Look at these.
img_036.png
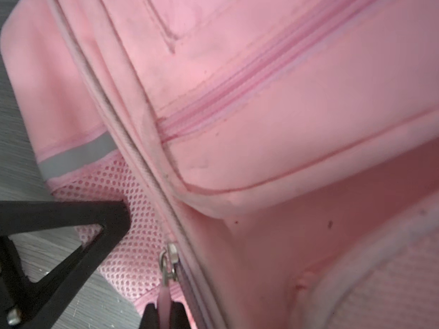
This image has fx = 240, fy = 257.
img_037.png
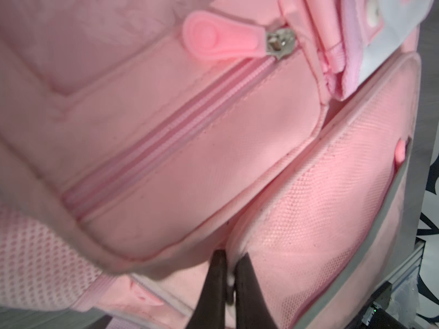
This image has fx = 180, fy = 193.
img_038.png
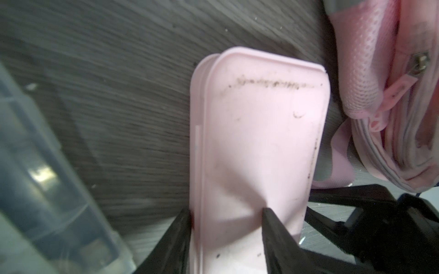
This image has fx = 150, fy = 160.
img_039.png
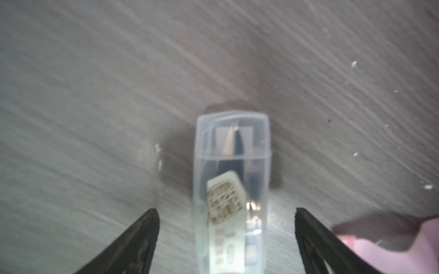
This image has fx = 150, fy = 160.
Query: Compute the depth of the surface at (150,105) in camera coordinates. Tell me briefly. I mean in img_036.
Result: Roughly 0.093m.
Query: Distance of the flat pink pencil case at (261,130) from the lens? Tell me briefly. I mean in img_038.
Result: Approximately 0.076m.
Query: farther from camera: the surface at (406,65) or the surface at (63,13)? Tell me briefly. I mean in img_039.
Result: The surface at (406,65) sits farther back.
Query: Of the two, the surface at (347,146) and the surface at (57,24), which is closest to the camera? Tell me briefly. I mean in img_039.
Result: The surface at (57,24) sits closer.
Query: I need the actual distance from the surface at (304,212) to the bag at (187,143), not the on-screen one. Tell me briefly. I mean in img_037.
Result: Looks like 0.083m.
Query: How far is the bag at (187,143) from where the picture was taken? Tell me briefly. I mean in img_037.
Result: 0.076m.
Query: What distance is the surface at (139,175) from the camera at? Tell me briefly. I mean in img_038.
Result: The surface at (139,175) sits about 0.083m away.
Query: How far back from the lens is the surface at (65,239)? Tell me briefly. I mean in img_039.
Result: 0.102m from the camera.
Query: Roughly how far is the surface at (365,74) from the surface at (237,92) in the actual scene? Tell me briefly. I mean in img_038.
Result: I'd say 0.105m.
